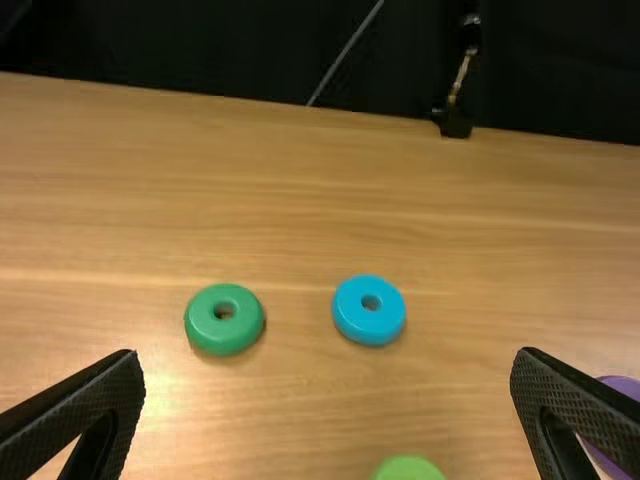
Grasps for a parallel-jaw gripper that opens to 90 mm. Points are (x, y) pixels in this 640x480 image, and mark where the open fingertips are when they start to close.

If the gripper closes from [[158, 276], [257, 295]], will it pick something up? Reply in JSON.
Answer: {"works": false, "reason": "slips"}

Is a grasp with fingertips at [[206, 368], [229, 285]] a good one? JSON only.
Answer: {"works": true}

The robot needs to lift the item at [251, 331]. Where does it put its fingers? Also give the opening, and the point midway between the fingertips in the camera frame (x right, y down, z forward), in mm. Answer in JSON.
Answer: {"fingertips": [[169, 328], [275, 320]], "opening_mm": 79, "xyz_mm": [-76, 66, 298]}

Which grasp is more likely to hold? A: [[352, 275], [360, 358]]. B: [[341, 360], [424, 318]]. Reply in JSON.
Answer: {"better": "A", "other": "slips"}

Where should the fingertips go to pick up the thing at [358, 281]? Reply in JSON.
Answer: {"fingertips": [[321, 296], [413, 334]]}

